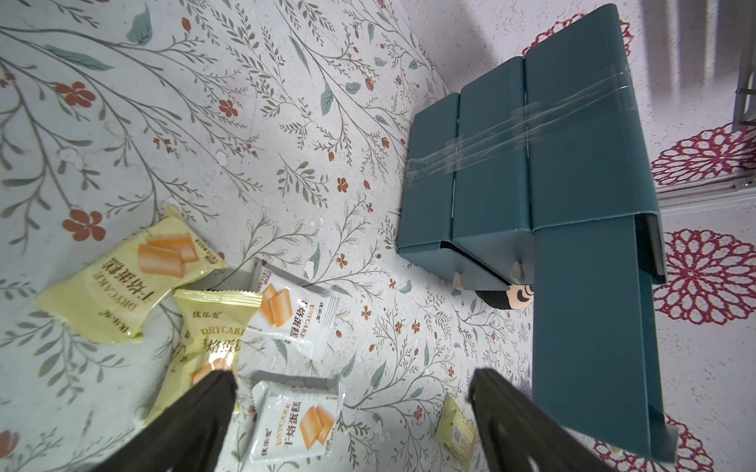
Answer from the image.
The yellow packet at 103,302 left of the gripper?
yep

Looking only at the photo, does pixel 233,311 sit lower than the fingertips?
nope

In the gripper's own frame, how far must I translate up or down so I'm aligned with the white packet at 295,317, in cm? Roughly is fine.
7 centimeters down

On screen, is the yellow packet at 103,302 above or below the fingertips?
above

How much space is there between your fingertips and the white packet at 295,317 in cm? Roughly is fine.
around 13 centimeters

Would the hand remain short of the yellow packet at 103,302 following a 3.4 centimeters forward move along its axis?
yep

